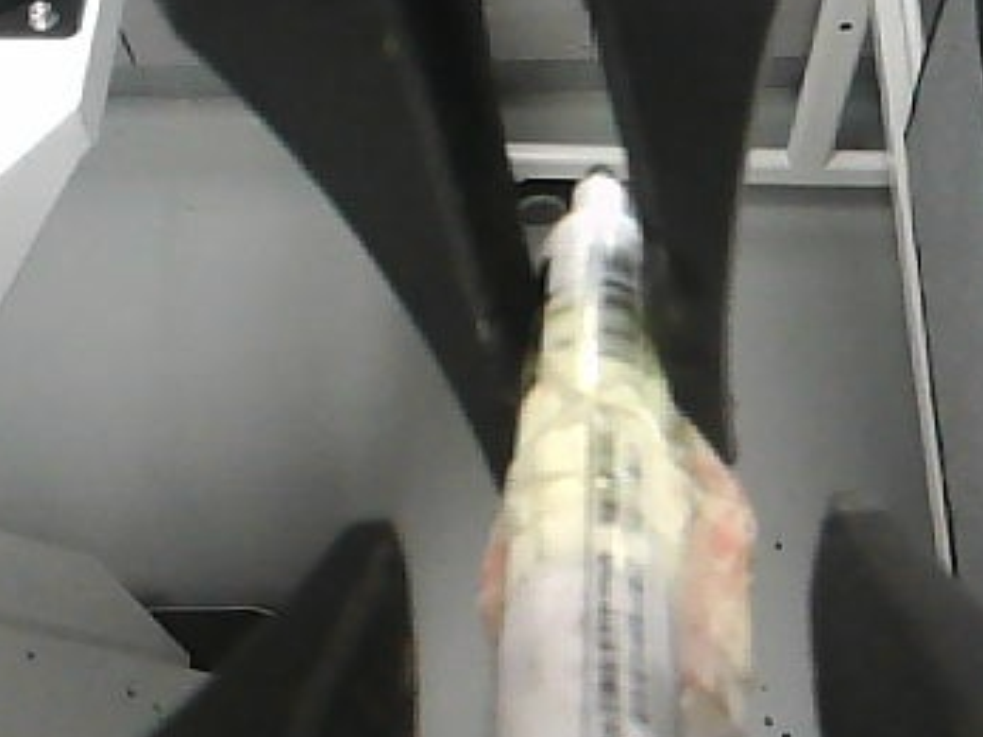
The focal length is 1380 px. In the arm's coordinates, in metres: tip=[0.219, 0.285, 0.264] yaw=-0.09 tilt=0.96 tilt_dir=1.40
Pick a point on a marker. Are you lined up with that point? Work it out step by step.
Marker: at (607, 548)
Spot straight below the gripper: (626, 608)
Error right in the picture ≈ -0.002 m
Error up in the picture ≈ 0.001 m
Picture right, in the arm's axes = (cos(yaw), sin(yaw)) = (cos(-0.09), sin(-0.09)) = (0.996, -0.090)
Picture up, in the arm's axes = (-sin(yaw), cos(yaw)) = (0.090, 0.996)
Move = error right * picture right + error up * picture up = -0.002 * (0.996, -0.090) + 0.001 * (0.090, 0.996) = (-0.002, 0.001) m
Goal = tip + move = (0.219, 0.285) + (-0.002, 0.001) = (0.217, 0.286) m
Distance to move = sqrt((-0.002)^2 + 0.001^2) = 0.002 m
Lined up (within 0.02 m)? 0.002 < 0.02, so yes
